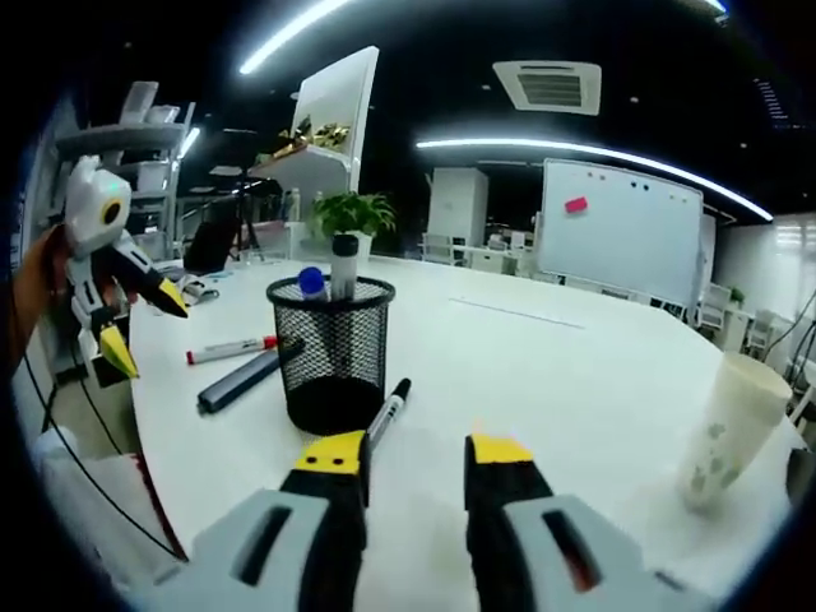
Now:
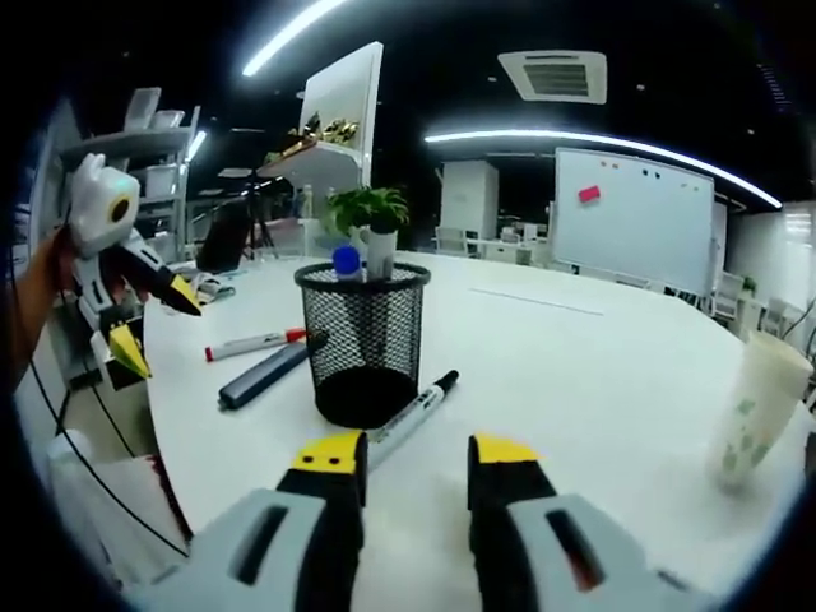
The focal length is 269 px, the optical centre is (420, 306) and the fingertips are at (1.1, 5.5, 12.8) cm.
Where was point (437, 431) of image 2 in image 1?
[403, 439]
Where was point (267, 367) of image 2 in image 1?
[244, 373]
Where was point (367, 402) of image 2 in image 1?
[335, 410]
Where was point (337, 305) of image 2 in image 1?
[303, 321]
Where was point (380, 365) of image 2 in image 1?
[348, 374]
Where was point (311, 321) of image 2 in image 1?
[282, 334]
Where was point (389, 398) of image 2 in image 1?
[356, 406]
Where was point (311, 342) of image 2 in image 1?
[283, 352]
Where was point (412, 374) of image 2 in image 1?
[379, 383]
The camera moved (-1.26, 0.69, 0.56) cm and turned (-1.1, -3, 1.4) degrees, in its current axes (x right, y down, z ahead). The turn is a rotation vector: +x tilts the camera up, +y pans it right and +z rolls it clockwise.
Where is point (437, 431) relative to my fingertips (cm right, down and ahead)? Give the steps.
In image 1: (403, 439)
Lens distortion: too large to triangulate
Depth by eye ≈ 16.3 cm
Right of the camera ≈ 1.2 cm
Down from the camera ≈ 8.2 cm
Offset = (right, down, depth) − fingertips = (1.2, 8.2, 16.3) − (1.1, 5.5, 12.8) = (0.1, 2.7, 3.5) cm
Between the fingers? no
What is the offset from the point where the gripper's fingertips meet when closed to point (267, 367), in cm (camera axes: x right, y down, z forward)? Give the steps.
In image 1: (244, 373)
Lens distortion: too large to triangulate
Depth by eye ≈ 19.9 cm
Right of the camera ≈ -13.1 cm
Down from the camera ≈ 5.3 cm
Offset = (right, down, depth) − fingertips = (-13.1, 5.3, 19.9) − (1.1, 5.5, 12.8) = (-14.2, -0.2, 7.1) cm
Between the fingers? no
